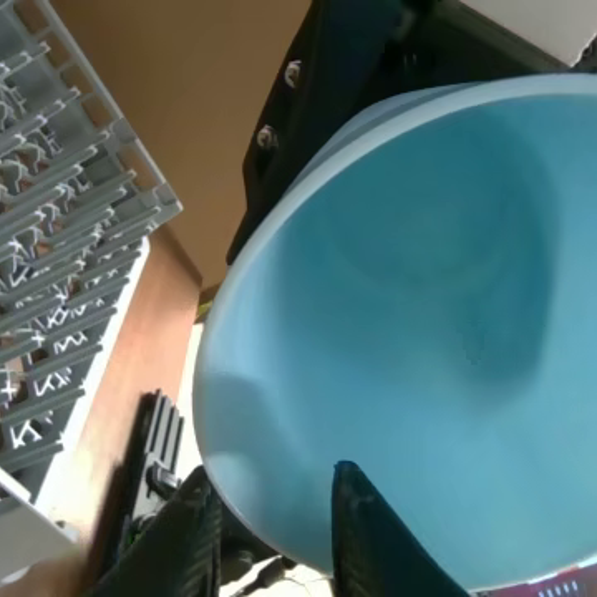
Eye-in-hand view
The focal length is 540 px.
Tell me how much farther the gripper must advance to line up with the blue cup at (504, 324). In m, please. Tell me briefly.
0.053m.

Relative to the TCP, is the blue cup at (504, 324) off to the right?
Yes

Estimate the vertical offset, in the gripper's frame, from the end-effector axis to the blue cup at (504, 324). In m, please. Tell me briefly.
Shift 0.005m up to line up.

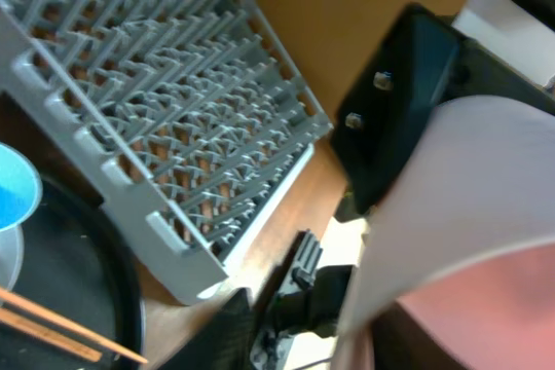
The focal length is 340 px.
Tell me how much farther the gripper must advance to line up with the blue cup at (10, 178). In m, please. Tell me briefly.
0.172m.

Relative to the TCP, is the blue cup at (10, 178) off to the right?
No

